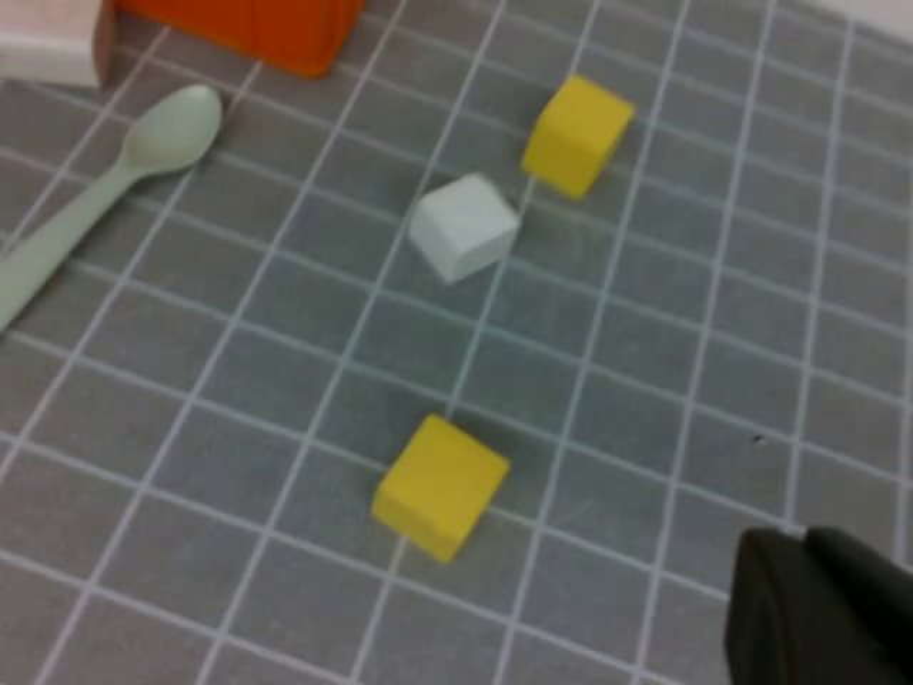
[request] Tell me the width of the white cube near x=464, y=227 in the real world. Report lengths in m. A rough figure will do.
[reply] Approx. 0.04 m
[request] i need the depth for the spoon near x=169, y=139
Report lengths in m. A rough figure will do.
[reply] Approx. 0.40 m
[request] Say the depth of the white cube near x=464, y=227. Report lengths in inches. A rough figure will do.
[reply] Approx. 15 in
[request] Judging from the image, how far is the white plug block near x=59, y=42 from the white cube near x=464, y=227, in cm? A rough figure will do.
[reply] Approx. 20 cm
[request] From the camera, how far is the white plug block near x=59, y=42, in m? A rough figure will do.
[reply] Approx. 0.39 m
